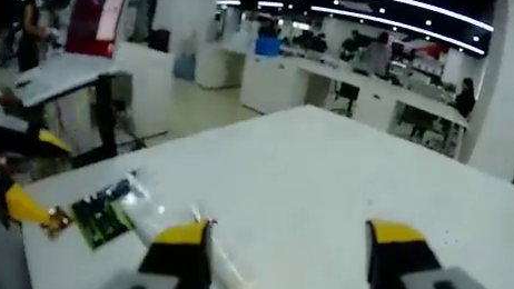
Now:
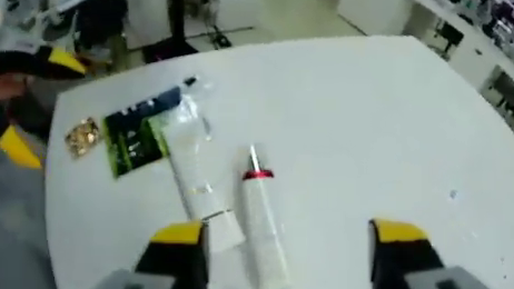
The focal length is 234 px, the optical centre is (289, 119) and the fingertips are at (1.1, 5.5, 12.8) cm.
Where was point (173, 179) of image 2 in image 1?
[141, 244]
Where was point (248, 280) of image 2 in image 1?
out of view
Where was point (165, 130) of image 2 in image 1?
[126, 210]
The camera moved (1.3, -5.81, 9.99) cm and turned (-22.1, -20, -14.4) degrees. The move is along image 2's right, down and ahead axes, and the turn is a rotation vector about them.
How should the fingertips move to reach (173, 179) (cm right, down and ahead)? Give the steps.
Same point in image 1: (141, 244)
Lens distortion: too large to triangulate
Depth by eye ≈ 25.6 cm
Right of the camera ≈ -14.4 cm
Down from the camera ≈ 7.4 cm
From the fingertips = (right, down, depth) - fingertips = (-14.4, 7.4, 25.6) - (1.1, 5.5, 12.8) = (-15.5, 1.9, 12.8) cm
Would the fingertips close on that exact spot? no
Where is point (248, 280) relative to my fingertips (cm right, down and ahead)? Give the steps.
Same point in image 1: out of view, so can't triangulate
Depth by eye ≈ 19.8 cm
Right of the camera ≈ -4.3 cm
Down from the camera ≈ 16.8 cm
From the fingertips = (right, down, depth) - fingertips = (-4.3, 16.8, 19.8) - (1.1, 5.5, 12.8) = (-5.4, 11.3, 7.0) cm
Would the fingertips close on that exact spot? no
